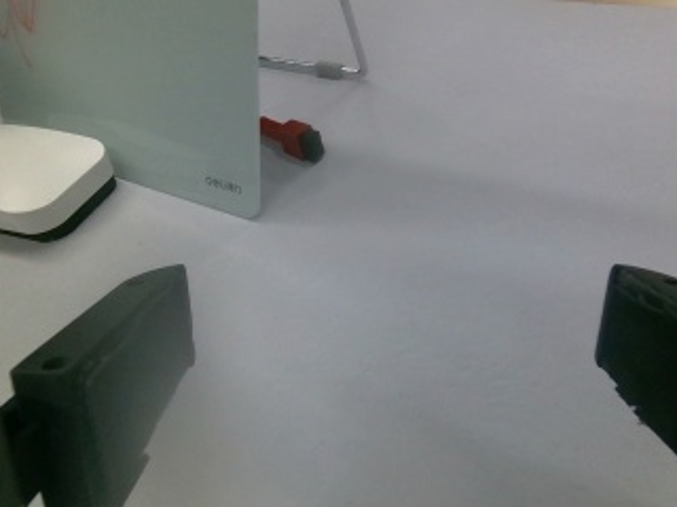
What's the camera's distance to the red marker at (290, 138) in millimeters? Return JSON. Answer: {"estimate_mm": 246}
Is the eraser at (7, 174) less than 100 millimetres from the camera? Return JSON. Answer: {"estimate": false}
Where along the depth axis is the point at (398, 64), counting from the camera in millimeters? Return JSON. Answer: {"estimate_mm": 317}
